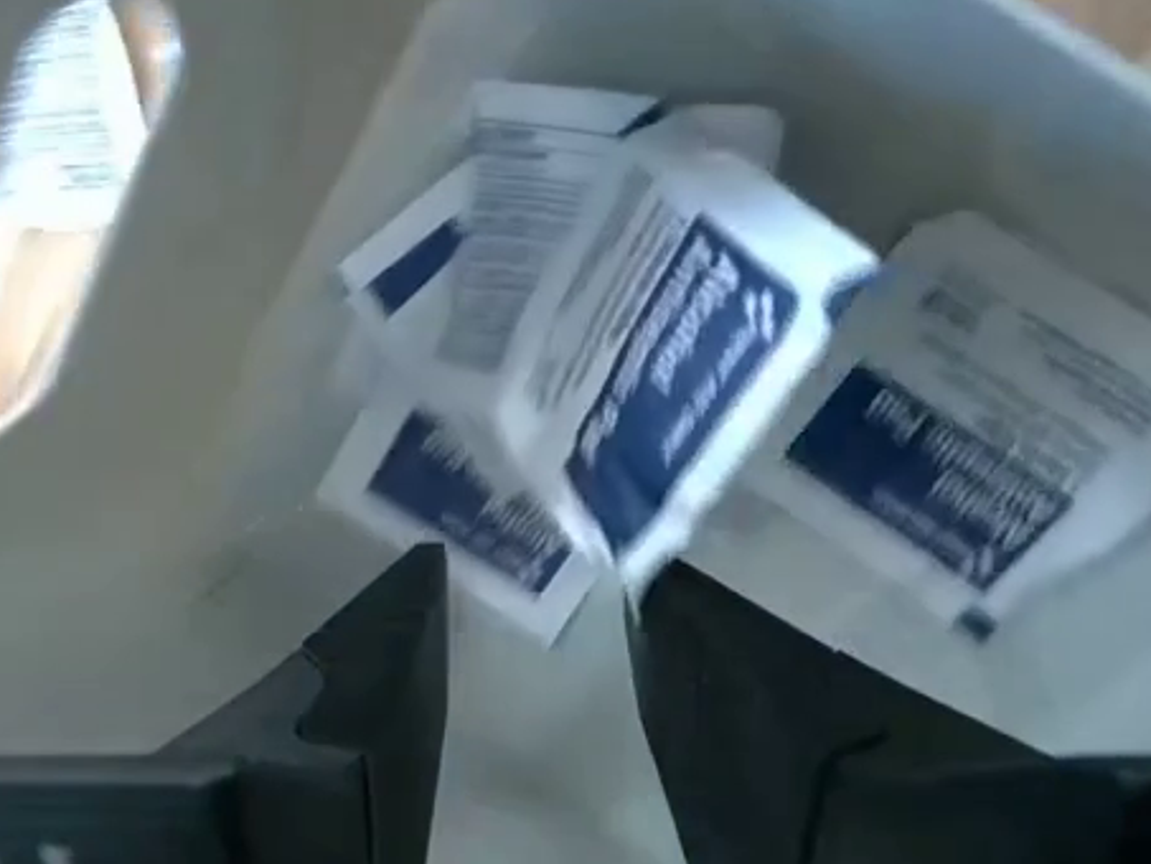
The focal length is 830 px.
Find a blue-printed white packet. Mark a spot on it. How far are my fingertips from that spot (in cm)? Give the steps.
Where the fingertips would meet: at (546, 590), depth ≈ 11.0 cm
Blue-printed white packet: at (405, 481), depth ≈ 15.1 cm
Ahead = object depth − fingertip depth = 15.1 − 11.0 = 4.1 cm
Right of the fingertips ≈ -2.2 cm
Down from the fingertips ≈ -1.3 cm
Distance = √(ahead² + right² + down²) = √(4.1² + (-2.2)² + (-1.3)²) = 4.8 cm
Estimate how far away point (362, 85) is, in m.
0.134
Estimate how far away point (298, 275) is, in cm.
14.5
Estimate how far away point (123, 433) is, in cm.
13.1
